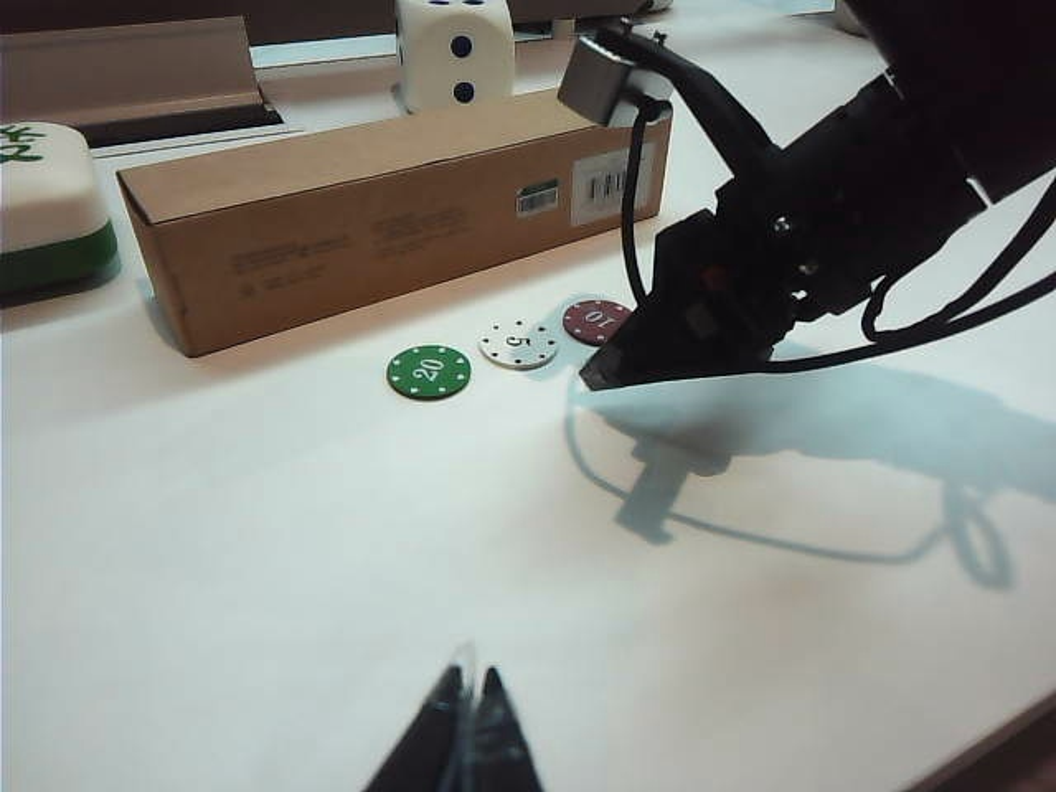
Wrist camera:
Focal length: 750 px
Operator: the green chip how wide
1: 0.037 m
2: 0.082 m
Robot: 1: 0.037 m
